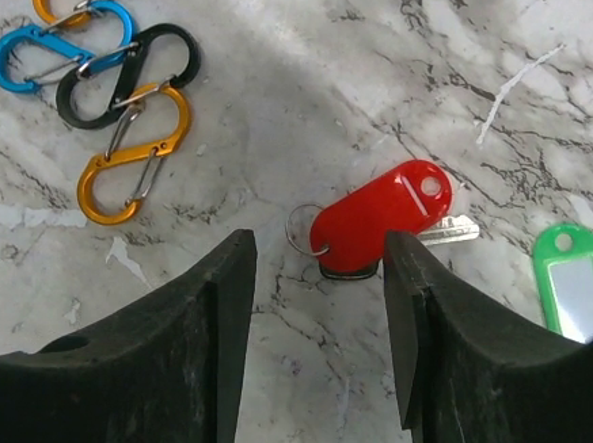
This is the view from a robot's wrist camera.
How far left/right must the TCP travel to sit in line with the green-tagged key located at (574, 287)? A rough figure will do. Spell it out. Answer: Right three inches.
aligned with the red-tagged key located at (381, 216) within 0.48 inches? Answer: No.
